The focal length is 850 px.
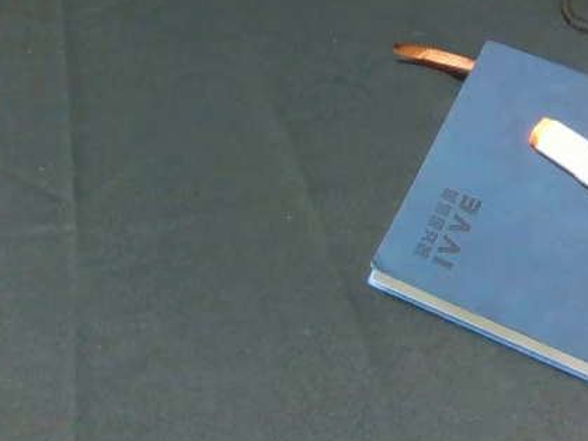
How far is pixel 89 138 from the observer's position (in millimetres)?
434

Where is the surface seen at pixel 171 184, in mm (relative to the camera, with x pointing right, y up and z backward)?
(-60, 18, -420)

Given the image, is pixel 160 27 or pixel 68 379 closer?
pixel 68 379

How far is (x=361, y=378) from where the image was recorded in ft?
1.210

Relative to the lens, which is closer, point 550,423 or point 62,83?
point 550,423

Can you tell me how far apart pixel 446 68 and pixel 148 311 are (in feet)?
0.664

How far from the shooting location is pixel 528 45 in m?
0.468

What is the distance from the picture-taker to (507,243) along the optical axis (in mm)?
384

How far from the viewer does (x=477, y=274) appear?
1.234ft

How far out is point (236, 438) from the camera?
355mm

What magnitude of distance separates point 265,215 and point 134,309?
3.04 inches

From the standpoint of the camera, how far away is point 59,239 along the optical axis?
0.404m

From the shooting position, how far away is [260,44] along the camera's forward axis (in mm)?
469

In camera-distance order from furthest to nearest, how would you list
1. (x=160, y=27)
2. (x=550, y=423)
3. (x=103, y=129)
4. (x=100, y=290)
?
(x=160, y=27)
(x=103, y=129)
(x=100, y=290)
(x=550, y=423)

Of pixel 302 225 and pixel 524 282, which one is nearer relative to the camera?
pixel 524 282

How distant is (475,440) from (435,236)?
0.294ft

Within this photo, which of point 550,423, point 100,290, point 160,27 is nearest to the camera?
point 550,423

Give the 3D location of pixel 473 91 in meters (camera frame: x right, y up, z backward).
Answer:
(0.090, 0.065, -0.430)

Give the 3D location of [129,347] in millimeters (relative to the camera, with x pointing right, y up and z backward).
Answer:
(-72, -56, -376)

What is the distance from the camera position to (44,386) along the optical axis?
11.4 centimetres

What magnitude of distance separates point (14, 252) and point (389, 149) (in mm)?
189

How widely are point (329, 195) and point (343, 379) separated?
0.094 metres

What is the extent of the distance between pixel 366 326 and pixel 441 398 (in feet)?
0.146
